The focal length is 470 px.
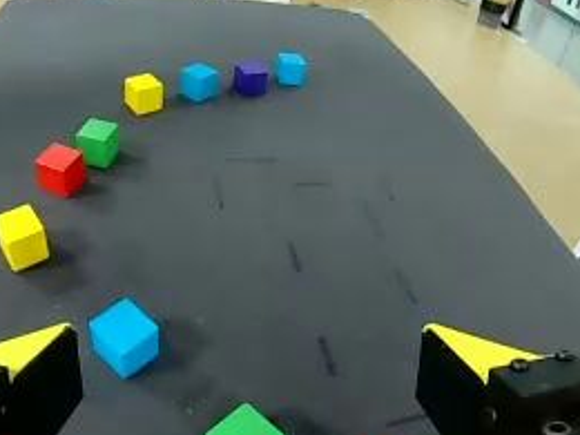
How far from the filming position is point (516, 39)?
12.321 ft

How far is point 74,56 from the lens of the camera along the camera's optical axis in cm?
53.8

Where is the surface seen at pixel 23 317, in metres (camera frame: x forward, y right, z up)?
(0.272, -0.174, -0.071)

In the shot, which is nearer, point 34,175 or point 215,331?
point 215,331

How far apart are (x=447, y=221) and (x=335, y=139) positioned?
15.1 cm

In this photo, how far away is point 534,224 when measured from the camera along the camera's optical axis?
1.500 feet

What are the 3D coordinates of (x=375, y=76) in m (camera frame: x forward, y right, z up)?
(0.648, 0.125, 0.199)

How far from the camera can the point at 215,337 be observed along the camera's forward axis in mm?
299

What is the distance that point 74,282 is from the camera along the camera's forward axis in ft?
0.995

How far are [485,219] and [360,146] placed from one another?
0.510 feet

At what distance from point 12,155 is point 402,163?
15.52 inches

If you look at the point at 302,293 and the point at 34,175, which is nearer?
the point at 302,293

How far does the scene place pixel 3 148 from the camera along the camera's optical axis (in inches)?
15.19

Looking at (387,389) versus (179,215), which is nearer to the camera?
(387,389)

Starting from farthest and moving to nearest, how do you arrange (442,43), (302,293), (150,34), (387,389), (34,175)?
(442,43), (150,34), (34,175), (302,293), (387,389)

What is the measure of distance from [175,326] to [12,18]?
0.602 m

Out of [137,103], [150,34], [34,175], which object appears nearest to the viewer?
[34,175]

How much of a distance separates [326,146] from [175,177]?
16.7cm

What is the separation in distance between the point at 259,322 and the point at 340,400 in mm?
76

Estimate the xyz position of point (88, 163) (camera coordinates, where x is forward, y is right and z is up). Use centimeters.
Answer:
(39.2, -18.0, 4.5)

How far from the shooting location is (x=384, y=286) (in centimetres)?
36.0

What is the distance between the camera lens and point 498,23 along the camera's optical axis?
12.508ft

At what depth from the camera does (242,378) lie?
281 millimetres
